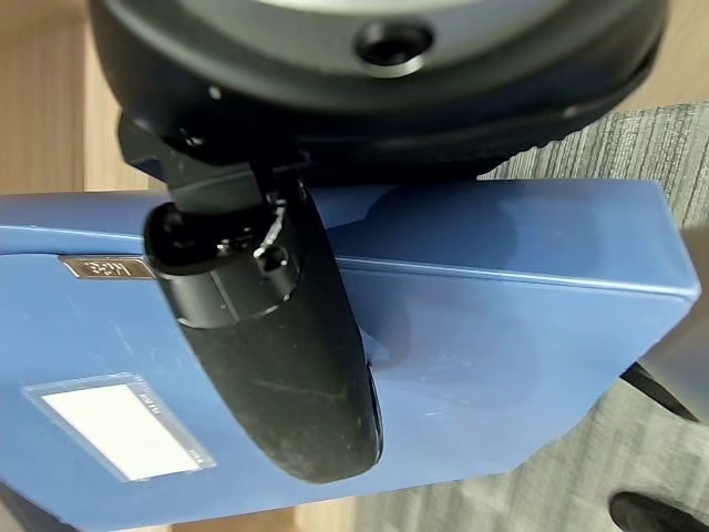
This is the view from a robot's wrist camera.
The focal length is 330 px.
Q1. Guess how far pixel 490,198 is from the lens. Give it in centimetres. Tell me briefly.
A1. Roughly 11.0 cm.

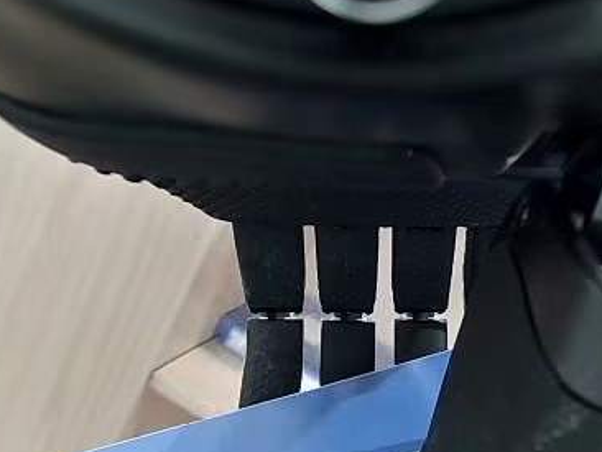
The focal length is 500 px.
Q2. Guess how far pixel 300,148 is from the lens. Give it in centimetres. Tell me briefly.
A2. Roughly 6.5 cm.

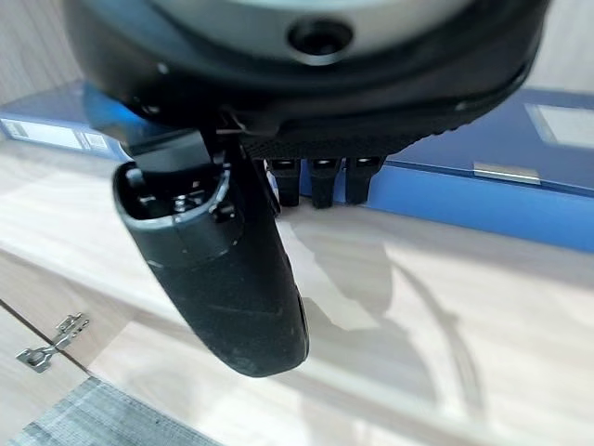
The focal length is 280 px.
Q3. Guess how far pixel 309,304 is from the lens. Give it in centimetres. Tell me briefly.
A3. Roughly 14.5 cm.

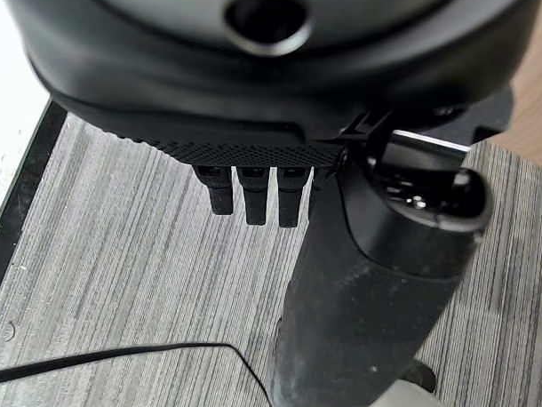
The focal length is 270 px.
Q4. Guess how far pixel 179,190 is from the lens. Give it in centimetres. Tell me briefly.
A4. Roughly 56.4 cm.

